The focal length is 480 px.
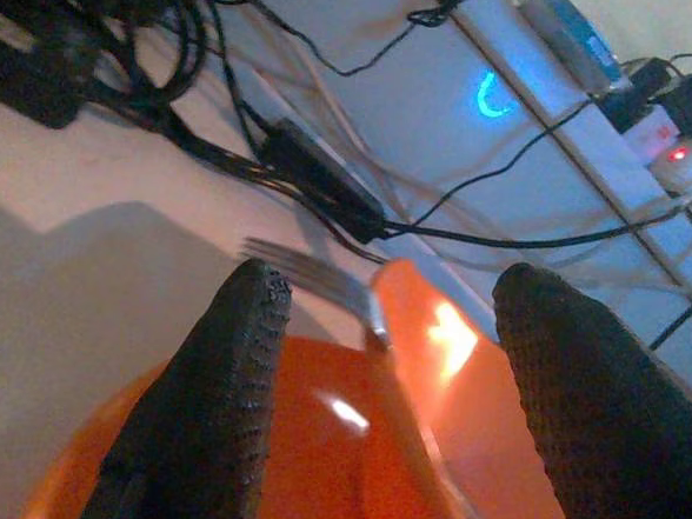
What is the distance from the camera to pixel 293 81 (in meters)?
0.443

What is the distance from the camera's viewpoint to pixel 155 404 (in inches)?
2.49

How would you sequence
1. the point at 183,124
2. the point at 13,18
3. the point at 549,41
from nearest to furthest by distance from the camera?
1. the point at 13,18
2. the point at 183,124
3. the point at 549,41

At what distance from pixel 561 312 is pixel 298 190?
33.5 cm

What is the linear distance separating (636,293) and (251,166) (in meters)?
0.400

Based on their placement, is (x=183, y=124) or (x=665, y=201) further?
(x=665, y=201)

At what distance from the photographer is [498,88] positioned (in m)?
0.420

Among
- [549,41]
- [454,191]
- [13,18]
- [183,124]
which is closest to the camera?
[13,18]

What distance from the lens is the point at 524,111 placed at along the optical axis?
0.424 m

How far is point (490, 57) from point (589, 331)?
39.3 cm

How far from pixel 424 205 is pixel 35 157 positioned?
354mm

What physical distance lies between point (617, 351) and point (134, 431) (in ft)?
0.220

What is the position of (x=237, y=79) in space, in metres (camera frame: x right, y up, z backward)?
(-0.098, 0.163, -0.428)

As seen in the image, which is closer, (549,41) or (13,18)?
(13,18)

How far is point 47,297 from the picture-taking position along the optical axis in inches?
5.49

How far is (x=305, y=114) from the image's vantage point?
0.452 metres

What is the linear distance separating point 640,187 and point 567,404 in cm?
44.4

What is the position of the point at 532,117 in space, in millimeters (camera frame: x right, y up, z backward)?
(168, 128, -424)

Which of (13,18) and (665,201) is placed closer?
(13,18)

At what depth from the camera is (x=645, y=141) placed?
47.8 cm

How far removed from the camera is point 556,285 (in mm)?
87

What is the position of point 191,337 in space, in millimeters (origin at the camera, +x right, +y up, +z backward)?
(-24, -12, -74)

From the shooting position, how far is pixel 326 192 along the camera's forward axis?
42.5cm
